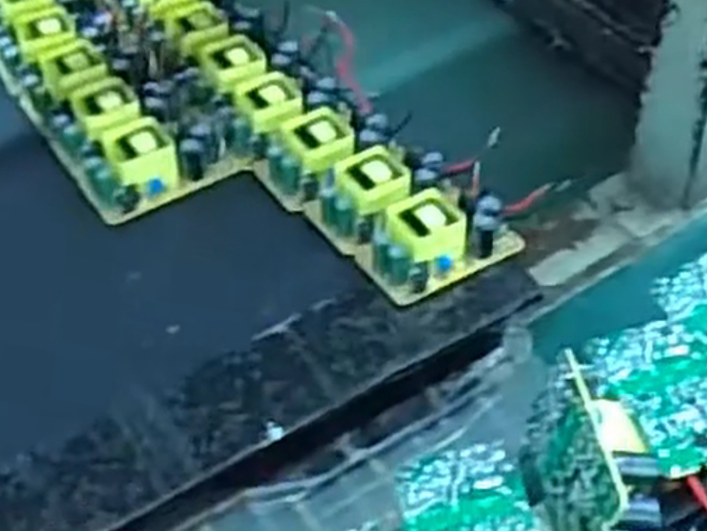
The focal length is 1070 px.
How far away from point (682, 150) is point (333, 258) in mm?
177

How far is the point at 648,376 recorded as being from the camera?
34.6 centimetres

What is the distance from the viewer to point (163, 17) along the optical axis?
558 mm

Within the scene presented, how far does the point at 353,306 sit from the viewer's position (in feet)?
1.427

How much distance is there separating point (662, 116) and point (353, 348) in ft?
0.639

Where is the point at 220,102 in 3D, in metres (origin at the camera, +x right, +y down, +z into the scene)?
(-0.063, -0.077, 0.513)

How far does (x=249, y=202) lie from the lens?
48.1 cm

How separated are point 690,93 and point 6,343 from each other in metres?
0.311

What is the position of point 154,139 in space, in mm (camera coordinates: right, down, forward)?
(-87, -56, 481)

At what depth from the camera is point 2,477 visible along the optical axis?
1.274 feet

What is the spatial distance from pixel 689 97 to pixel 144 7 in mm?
282

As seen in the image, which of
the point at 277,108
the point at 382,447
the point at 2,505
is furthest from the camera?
the point at 277,108

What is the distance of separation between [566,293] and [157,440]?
19.5 cm

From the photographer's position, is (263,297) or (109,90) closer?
(263,297)

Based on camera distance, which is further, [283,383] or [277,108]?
[277,108]

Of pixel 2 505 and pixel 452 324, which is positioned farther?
pixel 452 324

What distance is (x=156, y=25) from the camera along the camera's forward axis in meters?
0.555

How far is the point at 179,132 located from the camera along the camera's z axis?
0.488m

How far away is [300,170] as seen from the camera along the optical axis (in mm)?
472

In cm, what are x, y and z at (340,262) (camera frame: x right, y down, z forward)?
(-0.5, -0.1, 45.4)

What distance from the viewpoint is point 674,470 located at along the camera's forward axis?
1.036ft

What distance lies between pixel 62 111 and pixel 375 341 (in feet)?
0.639

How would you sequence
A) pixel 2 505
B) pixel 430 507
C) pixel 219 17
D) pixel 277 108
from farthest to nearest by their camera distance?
pixel 219 17 → pixel 277 108 → pixel 2 505 → pixel 430 507
